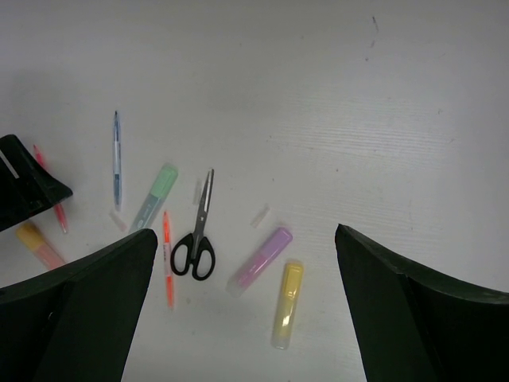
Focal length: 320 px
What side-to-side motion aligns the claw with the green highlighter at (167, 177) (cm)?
11.8 to the left
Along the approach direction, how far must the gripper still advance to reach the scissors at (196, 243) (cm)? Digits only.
15.0
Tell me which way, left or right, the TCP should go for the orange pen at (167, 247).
left
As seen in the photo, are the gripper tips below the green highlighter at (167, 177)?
yes
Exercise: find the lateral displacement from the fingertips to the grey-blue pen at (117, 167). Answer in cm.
19.8 to the left
